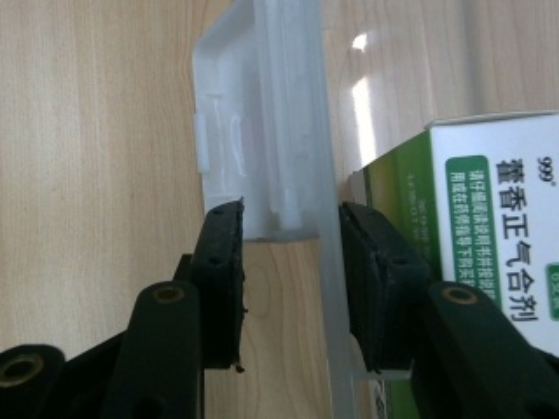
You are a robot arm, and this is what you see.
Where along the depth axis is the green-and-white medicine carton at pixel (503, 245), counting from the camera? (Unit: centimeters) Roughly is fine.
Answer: 8cm
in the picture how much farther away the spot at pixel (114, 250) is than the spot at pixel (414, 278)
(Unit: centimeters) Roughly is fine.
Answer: 10cm
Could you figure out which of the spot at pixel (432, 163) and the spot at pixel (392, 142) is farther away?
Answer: The spot at pixel (392, 142)
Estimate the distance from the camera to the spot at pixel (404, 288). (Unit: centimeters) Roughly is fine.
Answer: 7cm
